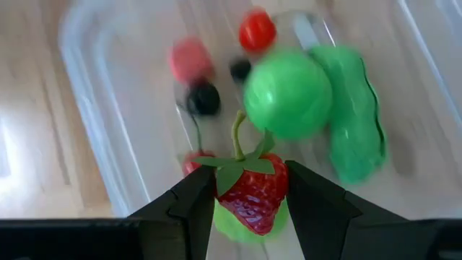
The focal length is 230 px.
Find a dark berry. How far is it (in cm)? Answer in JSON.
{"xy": [203, 98], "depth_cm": 15.3}
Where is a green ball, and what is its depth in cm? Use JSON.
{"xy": [287, 92], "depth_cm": 12.2}
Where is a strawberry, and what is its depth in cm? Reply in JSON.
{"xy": [253, 178], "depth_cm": 9.0}
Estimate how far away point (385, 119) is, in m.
0.156
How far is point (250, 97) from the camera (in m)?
0.134
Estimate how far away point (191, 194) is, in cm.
7.1
